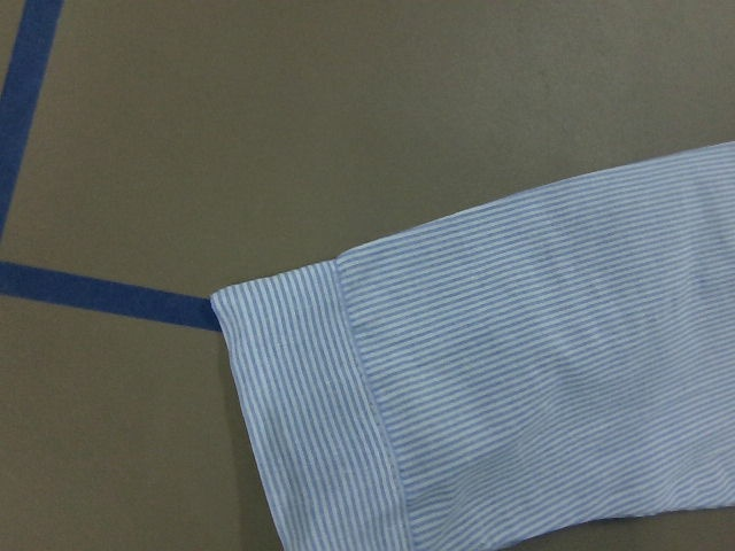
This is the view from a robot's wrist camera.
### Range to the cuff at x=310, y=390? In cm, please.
17.6 centimetres

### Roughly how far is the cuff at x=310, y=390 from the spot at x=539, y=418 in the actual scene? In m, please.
0.089 metres

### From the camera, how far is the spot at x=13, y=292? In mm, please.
158 millimetres

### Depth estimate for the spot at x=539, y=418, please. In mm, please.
202 millimetres

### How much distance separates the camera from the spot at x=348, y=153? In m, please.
0.193 metres

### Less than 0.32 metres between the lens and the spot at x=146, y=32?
yes

